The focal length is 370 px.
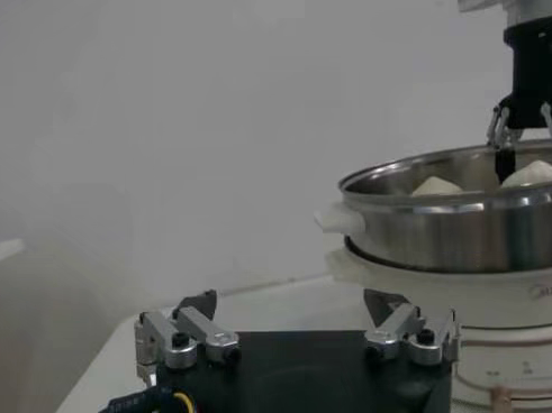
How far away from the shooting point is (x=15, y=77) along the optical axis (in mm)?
656

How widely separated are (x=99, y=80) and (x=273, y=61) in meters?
0.32

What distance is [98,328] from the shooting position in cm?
76.1

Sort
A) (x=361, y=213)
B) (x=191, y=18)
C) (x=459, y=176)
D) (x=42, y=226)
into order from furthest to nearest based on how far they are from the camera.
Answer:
1. (x=42, y=226)
2. (x=191, y=18)
3. (x=459, y=176)
4. (x=361, y=213)

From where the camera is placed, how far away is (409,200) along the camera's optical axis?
1.121 feet

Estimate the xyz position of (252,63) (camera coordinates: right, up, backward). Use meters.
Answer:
(-0.044, 0.261, -0.679)

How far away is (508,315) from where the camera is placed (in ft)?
1.06

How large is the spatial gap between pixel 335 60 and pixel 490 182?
34.2cm

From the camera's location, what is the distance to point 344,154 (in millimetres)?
721

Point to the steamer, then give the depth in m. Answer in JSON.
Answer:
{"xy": [494, 218], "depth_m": 0.309}

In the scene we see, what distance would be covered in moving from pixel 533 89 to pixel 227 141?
475 millimetres

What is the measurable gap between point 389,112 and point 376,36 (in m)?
0.14

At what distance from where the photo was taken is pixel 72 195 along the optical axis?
70.5 cm

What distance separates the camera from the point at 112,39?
65.5 centimetres

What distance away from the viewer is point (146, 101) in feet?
2.23

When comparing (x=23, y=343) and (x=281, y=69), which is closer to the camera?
(x=281, y=69)

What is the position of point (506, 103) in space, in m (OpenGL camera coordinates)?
(0.279, 0.124, -0.453)

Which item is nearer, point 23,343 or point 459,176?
point 459,176
